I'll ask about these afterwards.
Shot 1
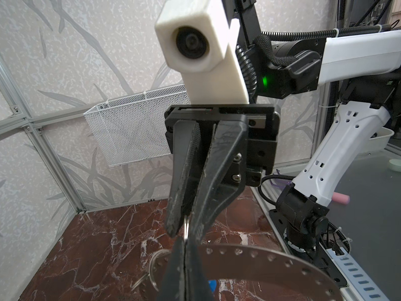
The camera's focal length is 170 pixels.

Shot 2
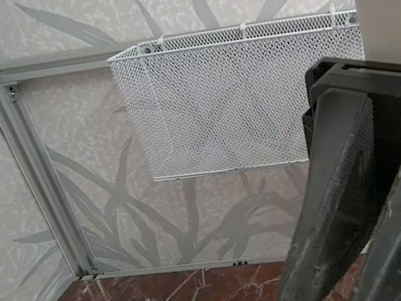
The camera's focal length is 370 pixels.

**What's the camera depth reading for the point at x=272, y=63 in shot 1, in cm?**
21 centimetres

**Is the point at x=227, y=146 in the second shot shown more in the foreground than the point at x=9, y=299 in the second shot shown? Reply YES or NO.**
YES

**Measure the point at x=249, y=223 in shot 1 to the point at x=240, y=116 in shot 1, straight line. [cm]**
46 centimetres

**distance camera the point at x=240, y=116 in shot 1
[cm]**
13 centimetres

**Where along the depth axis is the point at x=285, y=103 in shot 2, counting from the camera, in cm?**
59 centimetres

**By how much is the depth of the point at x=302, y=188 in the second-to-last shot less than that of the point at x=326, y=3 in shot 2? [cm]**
16 centimetres

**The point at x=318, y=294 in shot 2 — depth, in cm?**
11 centimetres

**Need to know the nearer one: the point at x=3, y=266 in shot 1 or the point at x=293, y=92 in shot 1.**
the point at x=293, y=92 in shot 1

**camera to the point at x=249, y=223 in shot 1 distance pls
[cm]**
52 centimetres

